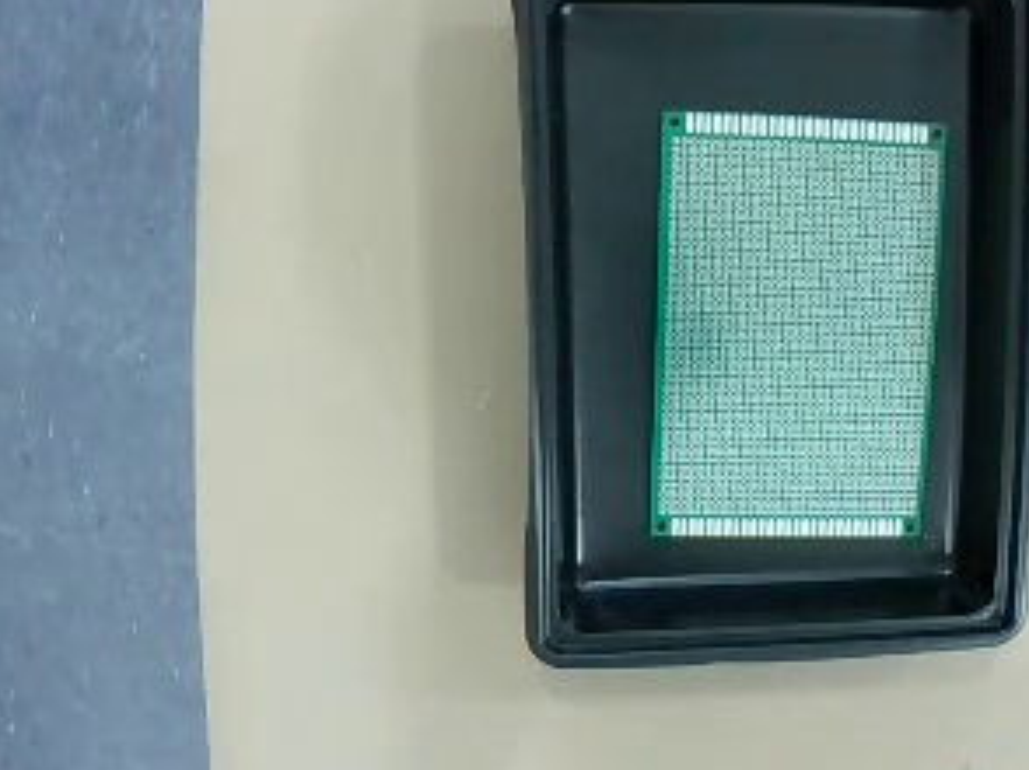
Based on the photo, the length of the green board at (799, 232) is estimated at 11.9 centimetres.
The width of the green board at (799, 232) is 7.9 centimetres.
The black tray sits 32.7 centimetres from the camera.
